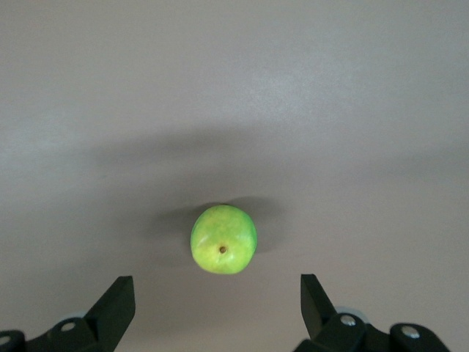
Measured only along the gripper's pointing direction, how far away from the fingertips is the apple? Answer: It's 16.0 centimetres.
